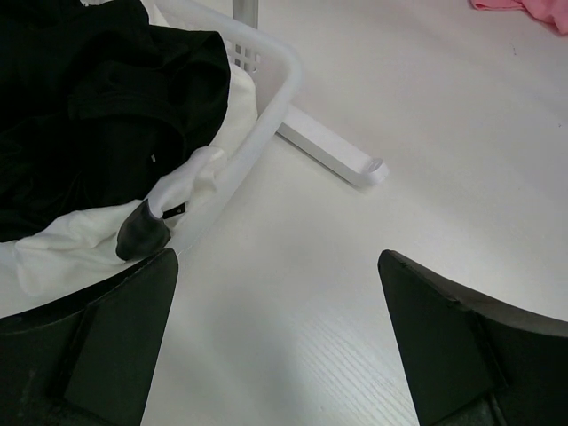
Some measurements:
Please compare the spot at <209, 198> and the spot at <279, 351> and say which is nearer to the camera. The spot at <209, 198>.
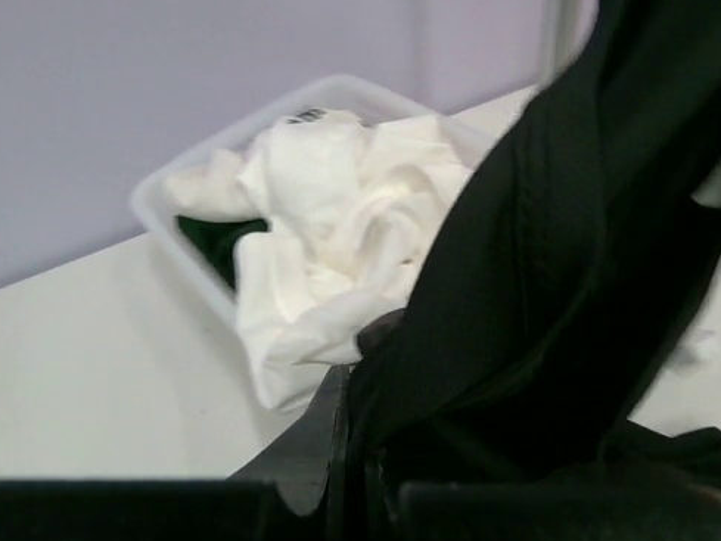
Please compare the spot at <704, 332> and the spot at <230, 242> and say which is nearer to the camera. The spot at <704, 332>.
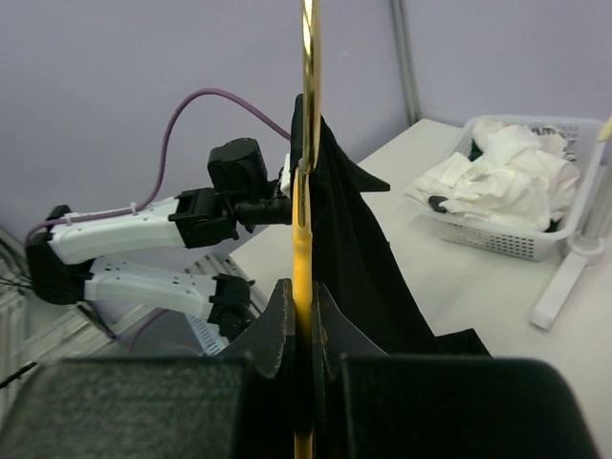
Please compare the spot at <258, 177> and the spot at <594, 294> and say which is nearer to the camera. The spot at <258, 177>.
